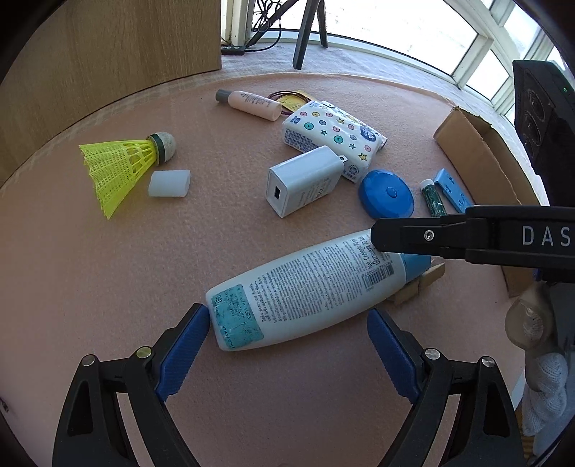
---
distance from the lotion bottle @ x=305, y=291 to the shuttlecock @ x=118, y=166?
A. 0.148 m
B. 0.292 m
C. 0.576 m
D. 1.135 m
A
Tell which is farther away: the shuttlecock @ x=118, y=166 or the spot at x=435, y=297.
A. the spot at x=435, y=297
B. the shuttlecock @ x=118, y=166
A
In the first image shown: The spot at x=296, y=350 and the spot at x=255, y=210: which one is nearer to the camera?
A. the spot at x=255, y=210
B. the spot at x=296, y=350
B
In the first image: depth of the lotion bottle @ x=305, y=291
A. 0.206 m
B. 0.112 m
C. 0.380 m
B
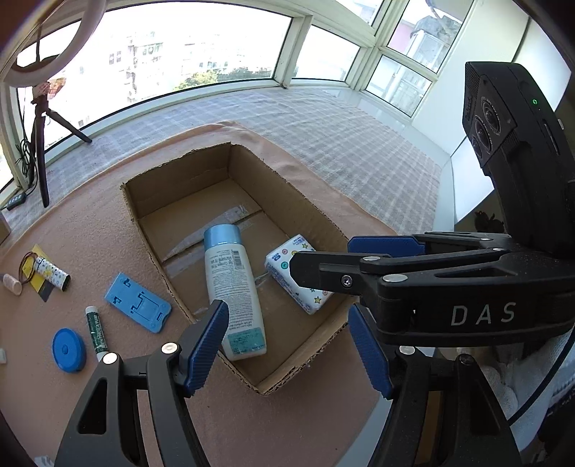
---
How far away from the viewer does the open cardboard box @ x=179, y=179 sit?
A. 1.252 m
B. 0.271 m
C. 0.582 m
B
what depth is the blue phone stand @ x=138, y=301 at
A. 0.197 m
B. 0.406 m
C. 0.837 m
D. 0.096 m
A
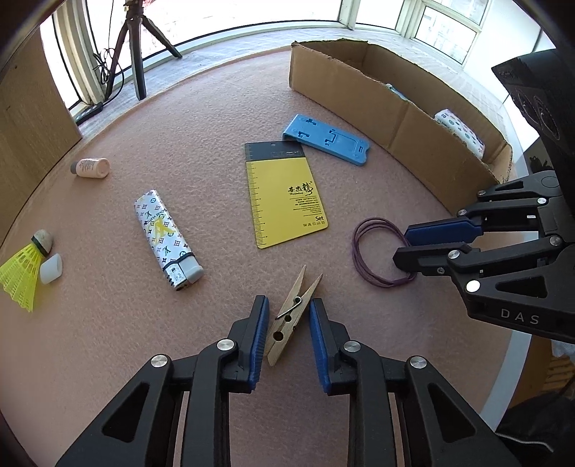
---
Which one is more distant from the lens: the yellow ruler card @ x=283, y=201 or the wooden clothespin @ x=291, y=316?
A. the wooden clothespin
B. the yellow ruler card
B
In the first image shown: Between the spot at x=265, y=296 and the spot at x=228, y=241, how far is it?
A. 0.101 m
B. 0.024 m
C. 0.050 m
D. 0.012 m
C
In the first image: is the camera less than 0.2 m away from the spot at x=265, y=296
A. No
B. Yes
B
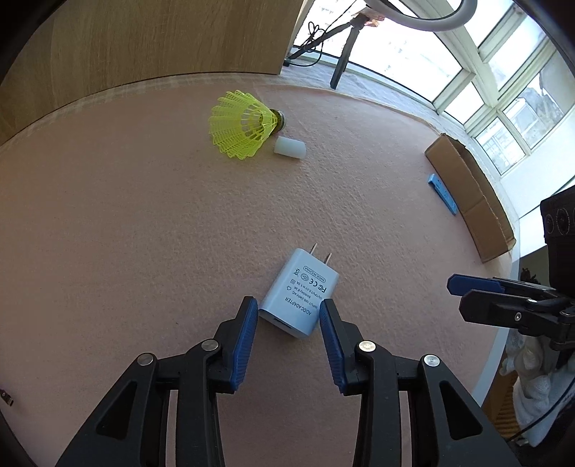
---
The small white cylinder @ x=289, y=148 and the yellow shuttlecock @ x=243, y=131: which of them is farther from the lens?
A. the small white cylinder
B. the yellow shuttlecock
A
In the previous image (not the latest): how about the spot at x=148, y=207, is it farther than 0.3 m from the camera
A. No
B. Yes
A
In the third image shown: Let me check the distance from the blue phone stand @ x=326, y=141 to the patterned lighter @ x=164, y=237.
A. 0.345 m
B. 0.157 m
B
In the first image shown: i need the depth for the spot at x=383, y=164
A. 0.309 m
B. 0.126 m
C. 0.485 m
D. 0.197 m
D
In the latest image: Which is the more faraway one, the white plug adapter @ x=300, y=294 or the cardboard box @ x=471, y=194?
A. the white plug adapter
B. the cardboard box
B
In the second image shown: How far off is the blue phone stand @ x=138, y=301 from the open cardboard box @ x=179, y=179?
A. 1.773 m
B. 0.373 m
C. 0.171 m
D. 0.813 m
C
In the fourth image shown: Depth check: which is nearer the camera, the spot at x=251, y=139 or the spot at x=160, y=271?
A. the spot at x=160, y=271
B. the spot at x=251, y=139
A
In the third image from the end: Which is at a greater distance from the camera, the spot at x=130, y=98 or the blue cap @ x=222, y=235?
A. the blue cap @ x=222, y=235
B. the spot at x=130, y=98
B
